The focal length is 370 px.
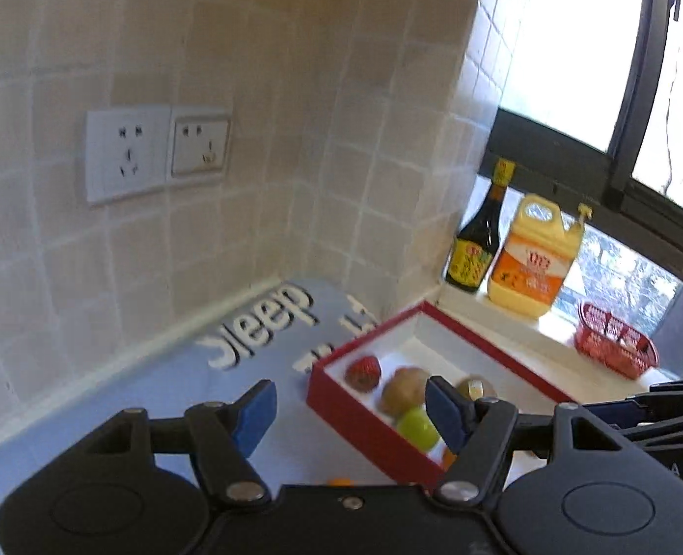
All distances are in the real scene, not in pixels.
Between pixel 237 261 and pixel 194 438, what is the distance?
427 millimetres

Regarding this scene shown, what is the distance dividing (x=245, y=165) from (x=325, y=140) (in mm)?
120

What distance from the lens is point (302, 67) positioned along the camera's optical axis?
0.413 m

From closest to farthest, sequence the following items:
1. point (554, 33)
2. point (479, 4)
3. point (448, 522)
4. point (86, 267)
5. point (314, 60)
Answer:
point (448, 522) < point (86, 267) < point (479, 4) < point (314, 60) < point (554, 33)

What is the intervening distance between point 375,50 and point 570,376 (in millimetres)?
641

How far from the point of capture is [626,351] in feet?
1.756

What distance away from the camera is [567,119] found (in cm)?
55.6

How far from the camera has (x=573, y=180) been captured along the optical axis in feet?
1.863

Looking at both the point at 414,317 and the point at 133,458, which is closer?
the point at 133,458

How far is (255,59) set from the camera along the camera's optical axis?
34.4 cm

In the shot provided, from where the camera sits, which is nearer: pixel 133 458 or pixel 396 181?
pixel 133 458

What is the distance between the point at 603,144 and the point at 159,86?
71.8cm

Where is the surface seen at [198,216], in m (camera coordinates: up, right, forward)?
(0.070, -0.161, 0.386)

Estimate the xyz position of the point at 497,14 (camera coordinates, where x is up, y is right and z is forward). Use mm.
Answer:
(361, 207, 367)

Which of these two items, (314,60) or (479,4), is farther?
(314,60)

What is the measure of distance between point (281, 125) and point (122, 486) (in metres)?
0.452

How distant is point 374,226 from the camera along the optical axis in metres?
0.478

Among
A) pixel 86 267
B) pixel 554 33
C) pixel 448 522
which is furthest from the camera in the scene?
pixel 554 33

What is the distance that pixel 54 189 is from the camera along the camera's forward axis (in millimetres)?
223

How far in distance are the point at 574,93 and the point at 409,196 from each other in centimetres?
45.4

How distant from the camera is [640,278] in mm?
567

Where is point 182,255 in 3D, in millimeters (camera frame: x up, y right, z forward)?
(26, -181, 389)

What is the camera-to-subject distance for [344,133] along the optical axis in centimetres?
45.5
